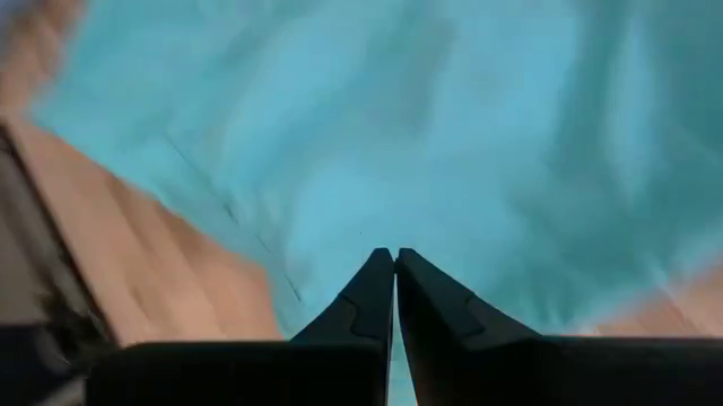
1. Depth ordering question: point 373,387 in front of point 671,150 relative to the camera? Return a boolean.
true
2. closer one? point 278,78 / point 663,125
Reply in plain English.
Of point 663,125 and point 278,78, the one nearer the lens is point 663,125.
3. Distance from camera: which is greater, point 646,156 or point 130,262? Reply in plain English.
Looking at point 646,156 and point 130,262, the one further back is point 130,262.
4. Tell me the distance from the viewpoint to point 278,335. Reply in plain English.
Point 278,335 has a depth from the camera of 0.318 meters.
